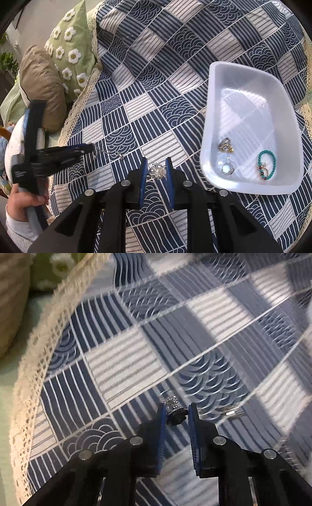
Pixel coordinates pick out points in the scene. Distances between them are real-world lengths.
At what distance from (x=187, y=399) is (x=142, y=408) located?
47mm

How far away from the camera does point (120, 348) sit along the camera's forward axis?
0.19 metres

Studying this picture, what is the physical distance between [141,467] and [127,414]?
0.10 m

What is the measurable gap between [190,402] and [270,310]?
203 mm

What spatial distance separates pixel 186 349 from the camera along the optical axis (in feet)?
0.62

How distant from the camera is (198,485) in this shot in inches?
5.70

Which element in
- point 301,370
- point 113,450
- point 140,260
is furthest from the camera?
point 140,260

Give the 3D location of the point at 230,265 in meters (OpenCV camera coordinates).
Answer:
(0.122, -0.194, 0.217)

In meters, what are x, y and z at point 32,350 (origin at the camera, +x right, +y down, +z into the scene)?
(-0.146, -0.029, 0.155)

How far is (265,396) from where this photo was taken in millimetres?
171

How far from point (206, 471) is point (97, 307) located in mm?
218

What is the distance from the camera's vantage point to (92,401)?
0.560ft

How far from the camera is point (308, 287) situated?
0.19 m

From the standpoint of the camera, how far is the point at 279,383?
0.17 meters

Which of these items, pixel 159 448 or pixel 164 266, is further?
pixel 164 266

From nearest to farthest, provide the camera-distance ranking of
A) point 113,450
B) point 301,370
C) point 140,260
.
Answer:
point 113,450 < point 301,370 < point 140,260

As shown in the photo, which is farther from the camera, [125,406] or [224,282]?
[224,282]

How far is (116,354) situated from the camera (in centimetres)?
18.6

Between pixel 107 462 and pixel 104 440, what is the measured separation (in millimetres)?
99

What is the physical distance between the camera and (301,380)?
0.17 m

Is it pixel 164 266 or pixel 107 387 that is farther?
pixel 164 266

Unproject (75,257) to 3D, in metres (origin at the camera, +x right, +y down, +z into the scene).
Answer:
(-0.110, -0.153, 0.157)

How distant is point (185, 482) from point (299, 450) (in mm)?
157
